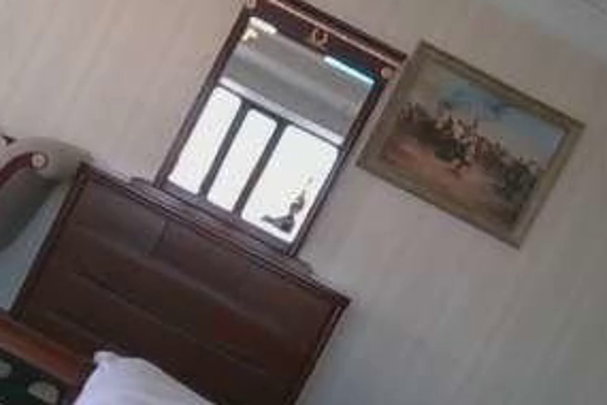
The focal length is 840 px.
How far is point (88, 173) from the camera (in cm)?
321.4
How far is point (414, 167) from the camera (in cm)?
366.4
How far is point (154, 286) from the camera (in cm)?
324.1
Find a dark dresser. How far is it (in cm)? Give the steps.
Pixel: (137, 276)
Opposite edges: (50, 236), (312, 367)
Apparent size = sqrt((312 - 50)**2 + (367 - 236)**2) = 293 px
Actual size ~ 113.3 cm
Distance = focal length * actual size / apparent size = 840 * 113.3 / 293 = 324.8 cm
